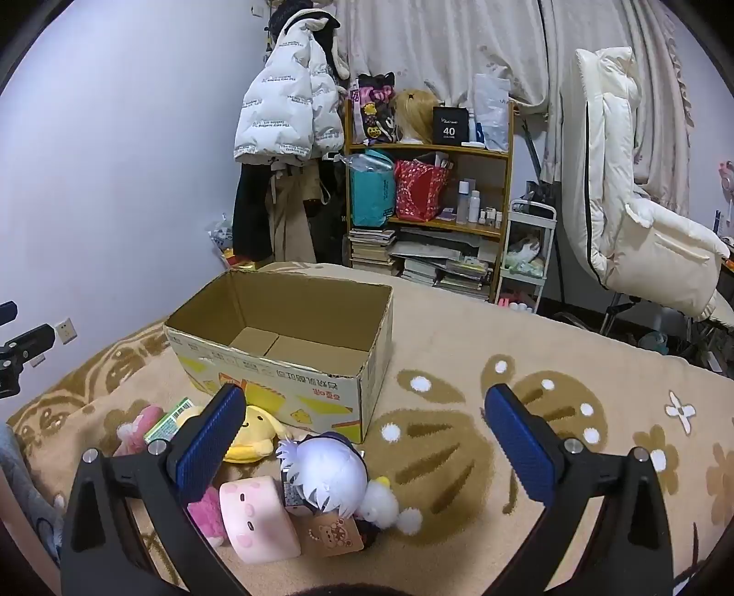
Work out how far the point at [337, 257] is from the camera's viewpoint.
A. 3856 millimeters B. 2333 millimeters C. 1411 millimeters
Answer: C
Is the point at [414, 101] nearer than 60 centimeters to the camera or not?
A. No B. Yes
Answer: A
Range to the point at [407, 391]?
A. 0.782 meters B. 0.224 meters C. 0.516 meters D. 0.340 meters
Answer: D
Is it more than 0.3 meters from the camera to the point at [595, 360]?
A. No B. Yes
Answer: B
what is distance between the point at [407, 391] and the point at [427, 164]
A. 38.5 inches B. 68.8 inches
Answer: A
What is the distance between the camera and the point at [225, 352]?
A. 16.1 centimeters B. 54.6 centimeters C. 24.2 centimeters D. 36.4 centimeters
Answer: C
